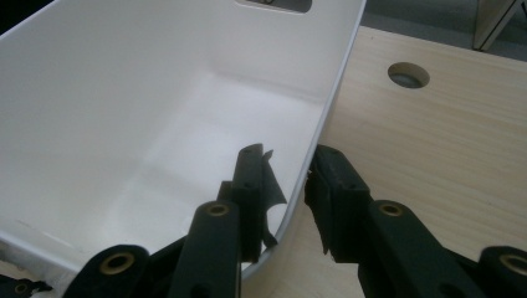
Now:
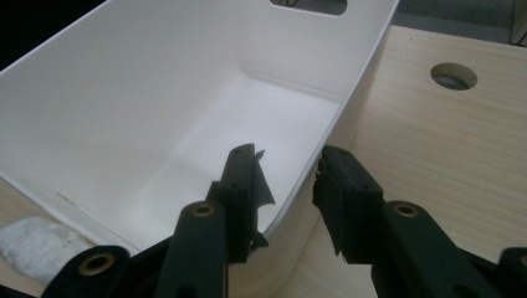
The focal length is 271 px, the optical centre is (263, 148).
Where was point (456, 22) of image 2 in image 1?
[425, 26]
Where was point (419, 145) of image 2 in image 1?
[372, 140]
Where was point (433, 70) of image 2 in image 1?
[390, 68]
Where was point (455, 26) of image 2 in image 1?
[424, 30]
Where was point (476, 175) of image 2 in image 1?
[422, 168]
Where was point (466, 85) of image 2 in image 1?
[420, 83]
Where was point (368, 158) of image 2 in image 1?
hidden
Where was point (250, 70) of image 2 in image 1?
[213, 64]
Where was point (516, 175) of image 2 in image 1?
[457, 168]
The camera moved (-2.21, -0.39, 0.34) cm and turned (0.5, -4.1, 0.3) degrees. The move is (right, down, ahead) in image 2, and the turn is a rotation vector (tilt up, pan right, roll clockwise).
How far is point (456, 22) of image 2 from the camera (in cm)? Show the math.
Same point in image 1: (425, 26)
Lens distortion: small
Without the rotation = (425, 26) rotated by (-0.5, 4.1, -0.3) degrees = (451, 22)
Shift in x = 451 - 456 = -5 px, too small to triangulate
Depth ≈ 138.3 cm
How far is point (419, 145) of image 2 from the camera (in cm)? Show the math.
Same point in image 1: (372, 140)
Lens distortion: small
Without the rotation = (372, 140) rotated by (-0.5, 4.1, -0.3) degrees = (395, 142)
Shift in x = 395 - 419 = -24 px
Pixels from centre = 395 - 263 = 132 px
Depth = (focal length × move right - pixels from centre × move ahead) / shift = (271 × (-2.21) - 132 × 0.34) / (-24) = (-598.91 - 44.88) / (-24) = -643.79 / (-24) = 26.8 cm
